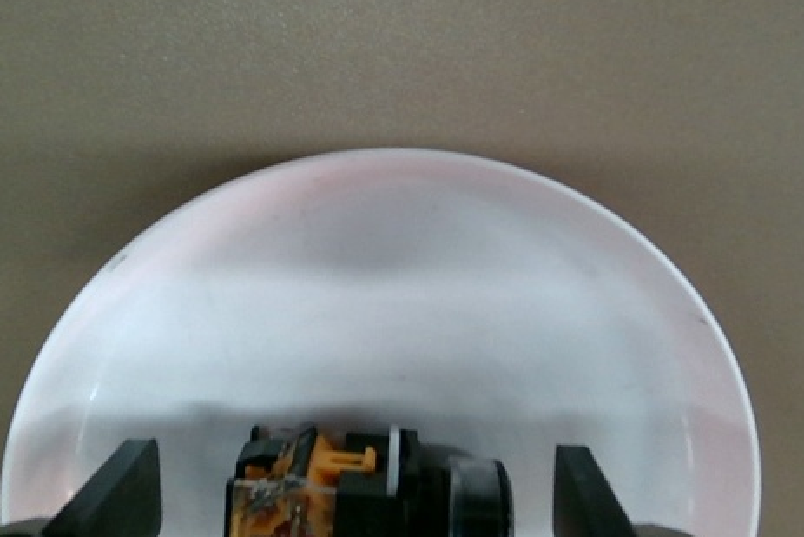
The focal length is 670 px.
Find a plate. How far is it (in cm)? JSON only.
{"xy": [450, 296], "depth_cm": 17.1}
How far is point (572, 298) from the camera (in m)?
0.17
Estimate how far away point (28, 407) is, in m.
0.15
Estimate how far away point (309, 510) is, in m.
0.15
